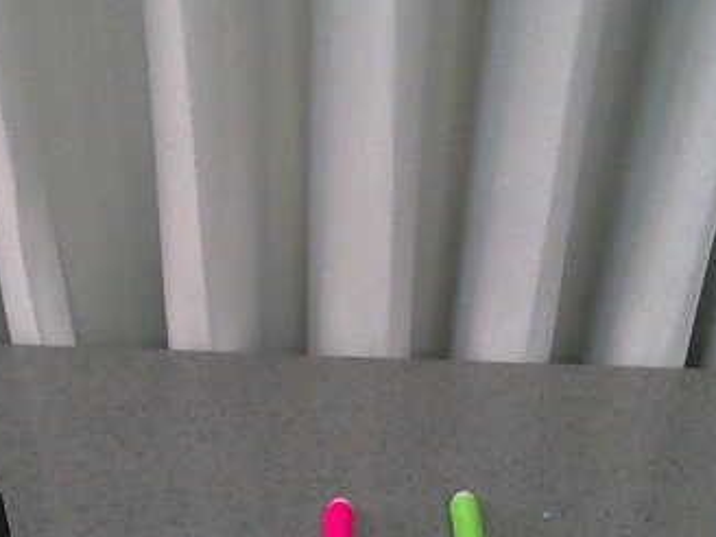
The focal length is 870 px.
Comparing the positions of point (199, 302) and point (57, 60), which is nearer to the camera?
point (57, 60)

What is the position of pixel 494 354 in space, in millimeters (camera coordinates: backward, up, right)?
(-658, -65, 101)

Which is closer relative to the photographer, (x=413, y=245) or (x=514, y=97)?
(x=514, y=97)

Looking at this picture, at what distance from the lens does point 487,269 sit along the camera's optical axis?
2.057 ft

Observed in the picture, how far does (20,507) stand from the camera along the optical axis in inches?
18.99

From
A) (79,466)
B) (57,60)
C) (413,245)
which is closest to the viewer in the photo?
(79,466)

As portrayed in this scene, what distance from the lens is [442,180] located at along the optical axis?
624 mm

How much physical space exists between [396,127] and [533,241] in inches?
4.94

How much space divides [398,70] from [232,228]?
162mm

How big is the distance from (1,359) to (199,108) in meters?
0.244

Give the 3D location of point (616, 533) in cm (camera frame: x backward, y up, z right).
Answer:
(-48.9, -14.8, 14.4)

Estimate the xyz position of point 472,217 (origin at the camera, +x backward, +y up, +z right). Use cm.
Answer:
(-62.2, 3.5, 7.9)

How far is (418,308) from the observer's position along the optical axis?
66.1 centimetres

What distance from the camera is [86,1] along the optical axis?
561mm

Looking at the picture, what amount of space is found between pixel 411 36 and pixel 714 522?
0.337 meters

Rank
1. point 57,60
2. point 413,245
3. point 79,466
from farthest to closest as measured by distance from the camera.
point 413,245 > point 57,60 > point 79,466

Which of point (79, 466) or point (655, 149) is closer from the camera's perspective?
point (79, 466)

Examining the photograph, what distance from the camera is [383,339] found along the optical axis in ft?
2.132

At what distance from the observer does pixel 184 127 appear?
563mm

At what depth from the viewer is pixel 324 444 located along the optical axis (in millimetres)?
552

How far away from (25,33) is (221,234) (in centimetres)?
18.3

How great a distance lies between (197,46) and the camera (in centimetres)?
54.2

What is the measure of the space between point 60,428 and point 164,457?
3.09 inches
